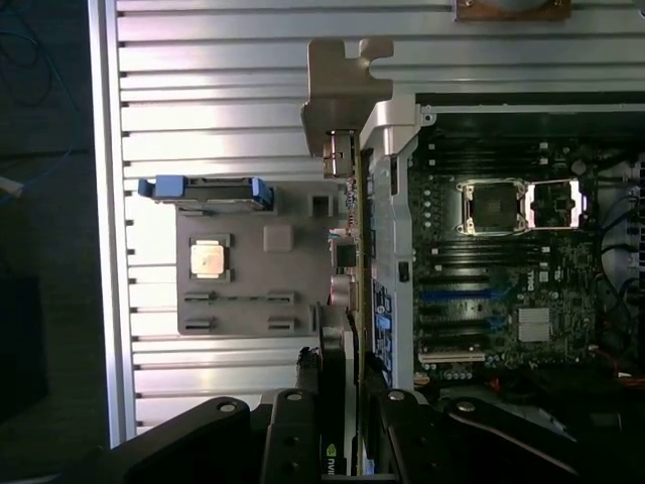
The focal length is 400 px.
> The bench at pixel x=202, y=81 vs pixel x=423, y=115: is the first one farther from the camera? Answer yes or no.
Yes.
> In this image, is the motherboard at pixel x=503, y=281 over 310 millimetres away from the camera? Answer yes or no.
Yes.
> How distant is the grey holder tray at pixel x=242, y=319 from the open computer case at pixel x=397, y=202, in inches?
10.8 inches.
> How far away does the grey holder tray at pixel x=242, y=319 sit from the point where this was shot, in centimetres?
53.8 centimetres.
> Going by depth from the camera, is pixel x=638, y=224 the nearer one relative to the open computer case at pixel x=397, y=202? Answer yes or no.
No.
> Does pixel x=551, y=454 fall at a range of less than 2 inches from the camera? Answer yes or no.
No.
